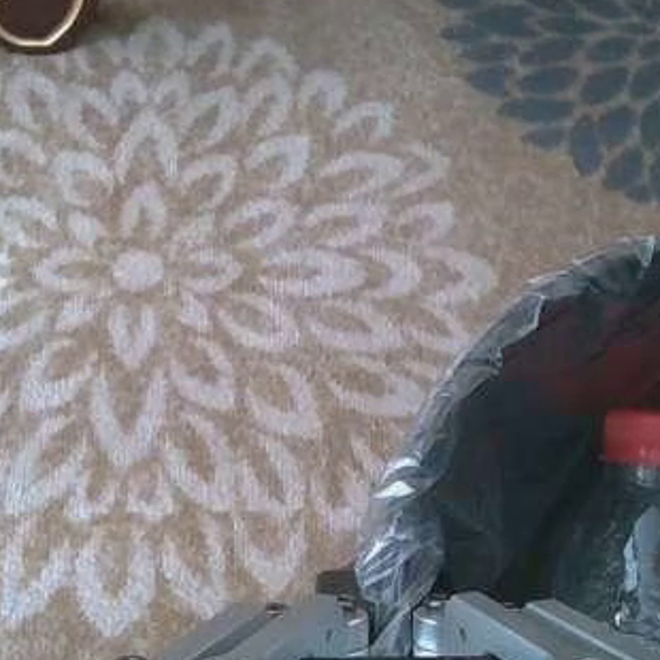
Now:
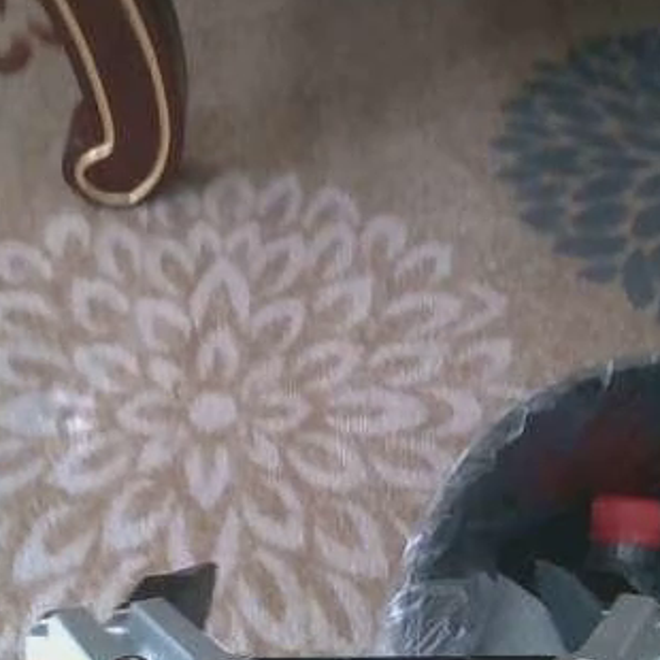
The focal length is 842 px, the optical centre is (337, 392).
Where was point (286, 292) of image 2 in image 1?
[217, 148]
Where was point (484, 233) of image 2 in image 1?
[427, 92]
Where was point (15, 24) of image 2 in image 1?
out of view
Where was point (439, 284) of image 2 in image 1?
[380, 144]
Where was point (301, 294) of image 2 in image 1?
[233, 151]
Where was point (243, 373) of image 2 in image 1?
[171, 231]
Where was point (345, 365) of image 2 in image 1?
[280, 224]
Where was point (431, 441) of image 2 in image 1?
[367, 304]
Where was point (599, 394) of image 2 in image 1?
moved
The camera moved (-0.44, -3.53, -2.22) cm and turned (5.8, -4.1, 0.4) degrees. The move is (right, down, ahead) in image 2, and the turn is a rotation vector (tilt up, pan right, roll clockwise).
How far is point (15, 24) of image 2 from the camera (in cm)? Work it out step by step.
Same point in image 1: out of view, so can't triangulate
Depth ≈ 76.5 cm
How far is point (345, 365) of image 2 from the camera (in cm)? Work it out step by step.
Same point in image 1: (280, 224)
Lens distortion: small
With the camera's turn undone = (280, 224) rotated by (-5.8, 4.1, -0.4) degrees = (340, 312)
Parallax in y = 312 − 365 = -53 px
Pixels from centre = 312 − 392 = -80 px
Depth = (focal length × move down − pixels from centre × move ahead) / parallax = (842 × (-3.53) − (-80) × (-2.22)) / (-53) = (-2972.26 − 177.6) / (-53) = -3149.86 / (-53) = 59.4 cm
